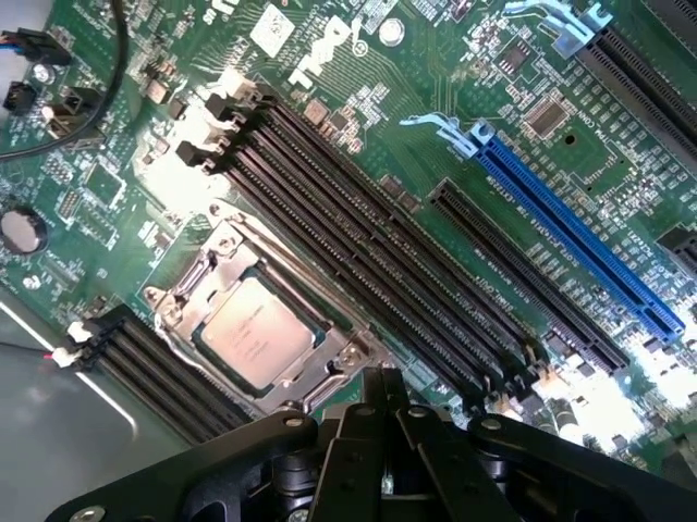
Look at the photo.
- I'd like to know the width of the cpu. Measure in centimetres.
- 3.8 cm or so.
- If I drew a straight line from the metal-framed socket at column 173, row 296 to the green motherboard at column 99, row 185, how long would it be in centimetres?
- 5.8 cm or so.
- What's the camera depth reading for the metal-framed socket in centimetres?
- Maybe 19.1 cm.
